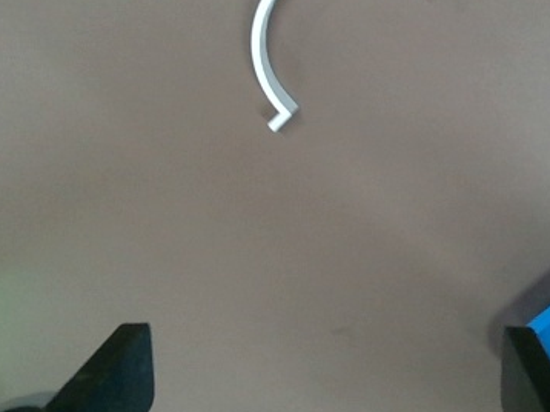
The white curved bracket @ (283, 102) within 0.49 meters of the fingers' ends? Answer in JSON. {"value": true}
